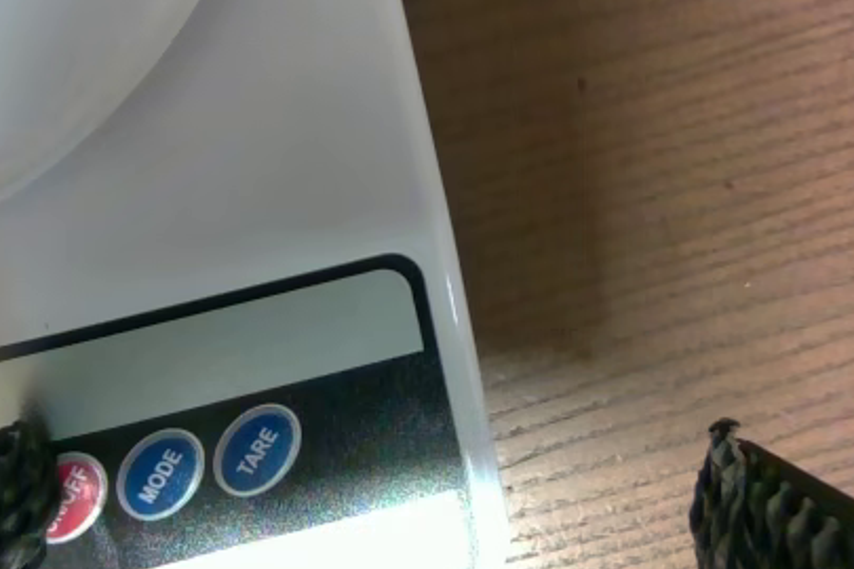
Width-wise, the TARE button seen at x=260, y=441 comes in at 10 mm.
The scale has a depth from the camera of 93 mm.
